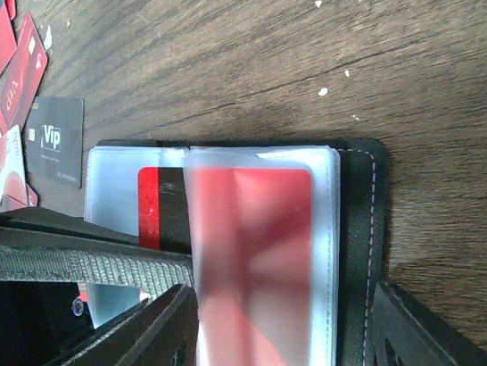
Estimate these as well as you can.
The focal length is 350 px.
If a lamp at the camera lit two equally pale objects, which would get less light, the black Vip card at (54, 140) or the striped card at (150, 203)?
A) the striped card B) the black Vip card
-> B
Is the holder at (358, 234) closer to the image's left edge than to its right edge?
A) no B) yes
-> A
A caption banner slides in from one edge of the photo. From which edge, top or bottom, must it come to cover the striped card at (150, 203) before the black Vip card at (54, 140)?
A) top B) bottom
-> B
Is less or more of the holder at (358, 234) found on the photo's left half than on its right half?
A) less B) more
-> A
